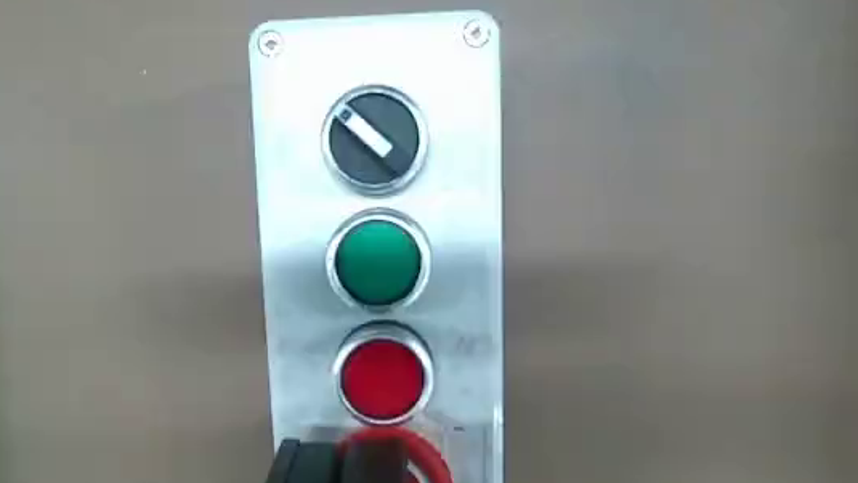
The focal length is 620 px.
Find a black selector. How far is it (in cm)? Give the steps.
Location: (374, 138)
Edge pixels: (374, 92), (374, 188)
Size in pixels = 188 - 92 = 96 px
Real size: about 2.5 cm
Depth = focal length * real size / size in pixels = 620 * 2.5 / 96 = 16.1 cm
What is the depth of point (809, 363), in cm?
24.6
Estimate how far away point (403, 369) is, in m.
0.175
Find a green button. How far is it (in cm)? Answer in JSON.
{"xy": [379, 257], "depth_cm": 17.3}
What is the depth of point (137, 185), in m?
0.250
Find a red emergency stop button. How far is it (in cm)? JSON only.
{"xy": [384, 374], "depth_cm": 17.5}
